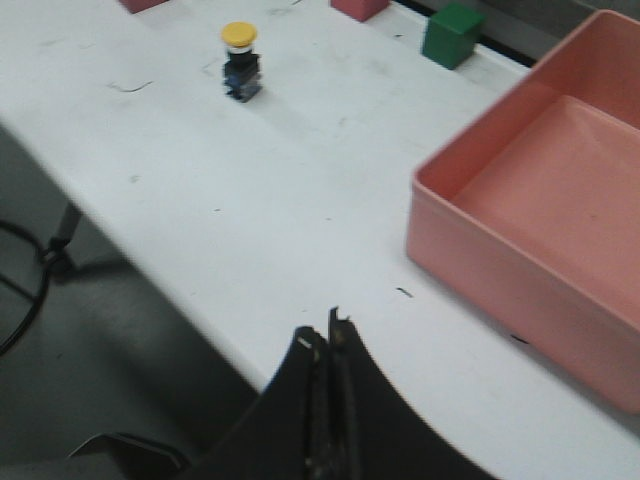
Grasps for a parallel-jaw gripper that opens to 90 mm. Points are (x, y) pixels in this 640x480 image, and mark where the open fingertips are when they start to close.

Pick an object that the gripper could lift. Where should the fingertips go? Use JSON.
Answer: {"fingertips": [[214, 59], [268, 54]]}

